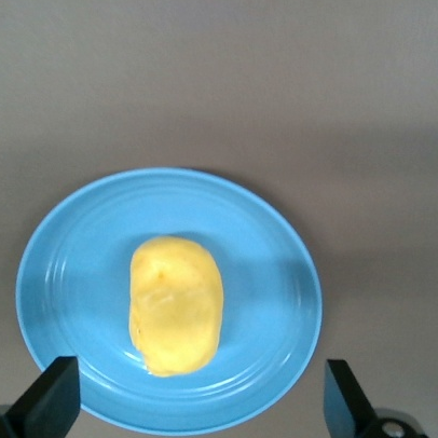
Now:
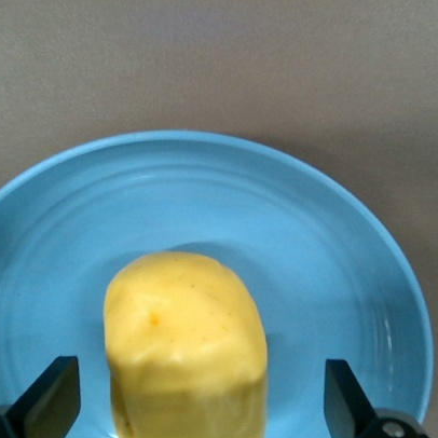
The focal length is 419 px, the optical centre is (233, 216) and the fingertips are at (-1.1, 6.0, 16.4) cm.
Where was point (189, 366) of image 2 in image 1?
[177, 302]
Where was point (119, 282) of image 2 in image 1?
[142, 251]
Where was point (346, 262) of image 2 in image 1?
[275, 247]
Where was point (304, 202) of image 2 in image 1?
[254, 214]
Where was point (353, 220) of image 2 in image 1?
[280, 228]
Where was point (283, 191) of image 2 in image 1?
[242, 206]
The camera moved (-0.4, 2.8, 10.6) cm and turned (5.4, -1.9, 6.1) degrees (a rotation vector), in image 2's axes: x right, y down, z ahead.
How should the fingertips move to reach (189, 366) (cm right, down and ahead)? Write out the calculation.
Match in image 1: (177, 302)
Lens distortion: small, but there's too little parallax to triangulate reliably
Depth by eye ≈ 13.4 cm
Right of the camera = (x - centre x) * depth / focal length = (189 - 233) * 13.4 / 419 = -1.4 cm
Down from the camera = (y - centre y) * depth / focal length = (366 - 216) * 13.4 / 419 = 4.8 cm
From the fingertips = (right, down, depth) - fingertips = (-1.4, 4.8, 13.4) - (-1.1, 6.0, 16.4) = (-0.3, -1.2, -3.0) cm
Would closing now pinch that exact spot? maybe
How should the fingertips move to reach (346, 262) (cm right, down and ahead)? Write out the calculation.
Match in image 1: (275, 247)
Lens distortion: small
Corrected for the turn = (275, 247) rotated by (-5.4, 1.9, -6.1) degrees = (295, 282)
Parallax in x = 295 - 346 = -51 px
Pixels from centre = 295 - 233 = 62 px
Depth = (focal length * move right - pixels from centre * move ahead) / parallax = (419 * (-0.4) - 62 * 10.6) / (-51) = (-167.6 - 657.2) / (-51) = -824.8 / (-51) = 16.2 cm
Right of the camera = (x - centre x) * depth / focal length = (346 - 233) * 16.2 / 419 = 4.4 cm
Down from the camera = (y - centre y) * depth / focal length = (262 - 216) * 16.2 / 419 = 1.8 cm
From the fingertips = (right, down, depth) - fingertips = (4.4, 1.8, 16.2) - (-1.1, 6.0, 16.4) = (5.5, -4.2, -0.2) cm
Would closing now pinch that exact spot? no
